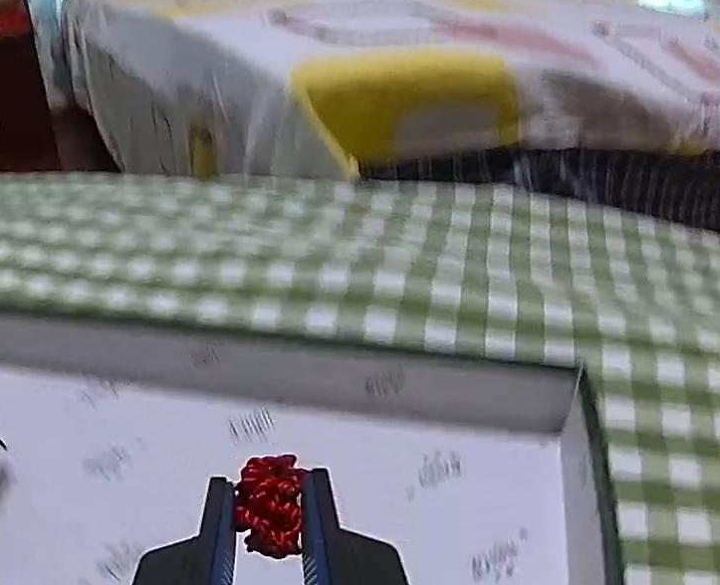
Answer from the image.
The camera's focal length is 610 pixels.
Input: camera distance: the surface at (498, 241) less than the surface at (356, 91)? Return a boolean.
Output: True
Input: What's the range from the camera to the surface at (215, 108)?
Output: 0.592 meters
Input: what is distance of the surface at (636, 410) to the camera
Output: 0.254 meters
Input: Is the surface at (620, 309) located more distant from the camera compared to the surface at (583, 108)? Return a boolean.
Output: False
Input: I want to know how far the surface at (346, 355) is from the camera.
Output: 0.239 meters
